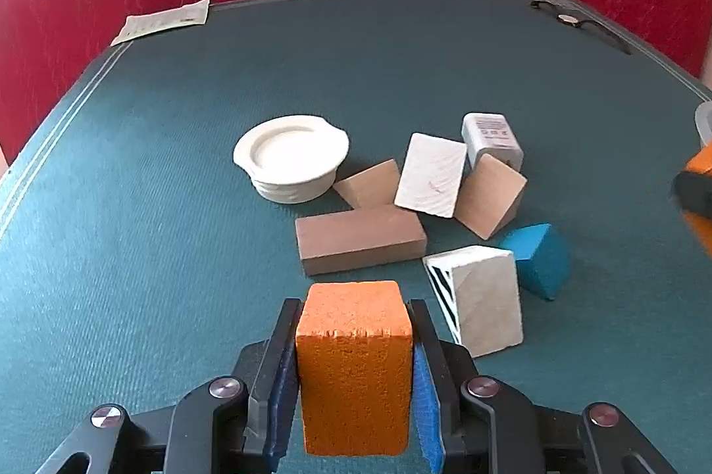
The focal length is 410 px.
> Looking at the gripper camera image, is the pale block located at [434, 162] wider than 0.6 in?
Yes
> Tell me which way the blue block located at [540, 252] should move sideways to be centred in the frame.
left
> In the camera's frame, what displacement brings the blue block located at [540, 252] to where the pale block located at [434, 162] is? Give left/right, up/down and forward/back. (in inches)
left by 2, up by 2, forward by 1
